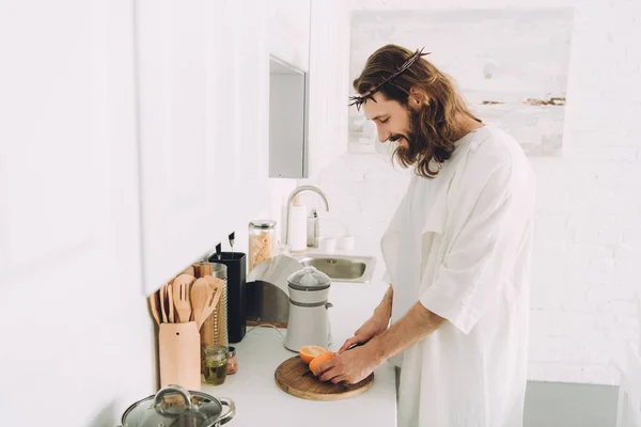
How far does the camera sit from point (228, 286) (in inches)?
65.6

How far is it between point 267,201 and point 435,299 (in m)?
0.49

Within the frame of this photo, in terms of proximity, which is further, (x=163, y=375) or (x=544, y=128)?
(x=544, y=128)

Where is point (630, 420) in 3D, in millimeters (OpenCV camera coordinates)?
(1108, 738, 2119)

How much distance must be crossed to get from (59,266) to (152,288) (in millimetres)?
95

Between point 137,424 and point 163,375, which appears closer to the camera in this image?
point 137,424

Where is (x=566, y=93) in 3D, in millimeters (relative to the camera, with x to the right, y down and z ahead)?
(1263, -616, 3043)

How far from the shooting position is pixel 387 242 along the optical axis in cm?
171

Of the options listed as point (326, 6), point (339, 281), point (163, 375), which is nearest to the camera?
point (163, 375)

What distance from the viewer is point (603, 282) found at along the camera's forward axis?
315 cm

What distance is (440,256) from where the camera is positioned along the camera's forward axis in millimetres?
1466

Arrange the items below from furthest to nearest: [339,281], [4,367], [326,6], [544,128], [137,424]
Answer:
[544,128], [339,281], [326,6], [137,424], [4,367]

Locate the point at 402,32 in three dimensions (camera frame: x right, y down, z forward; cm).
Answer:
(43, -95, 312)

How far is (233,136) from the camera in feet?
2.92

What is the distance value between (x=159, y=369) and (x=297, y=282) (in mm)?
459

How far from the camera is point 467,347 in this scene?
149cm

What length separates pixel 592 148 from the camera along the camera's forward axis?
3.06 meters

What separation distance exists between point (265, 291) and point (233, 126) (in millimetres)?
1012

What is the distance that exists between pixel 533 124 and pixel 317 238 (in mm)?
1267

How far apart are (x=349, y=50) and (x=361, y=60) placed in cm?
8

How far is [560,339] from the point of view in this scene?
3.21 meters

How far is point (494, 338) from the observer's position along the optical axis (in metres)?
1.52

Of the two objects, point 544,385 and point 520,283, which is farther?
point 544,385
